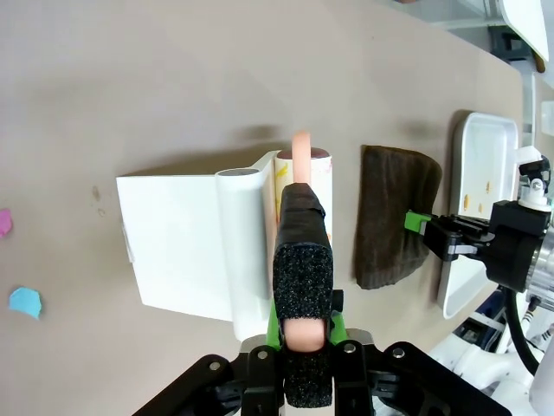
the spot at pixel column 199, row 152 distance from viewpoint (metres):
0.233
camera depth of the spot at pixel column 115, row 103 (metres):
0.190
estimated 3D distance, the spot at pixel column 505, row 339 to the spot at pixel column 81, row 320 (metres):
2.274
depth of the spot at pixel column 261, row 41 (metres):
0.235
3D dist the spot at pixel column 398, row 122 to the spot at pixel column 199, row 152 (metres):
0.240
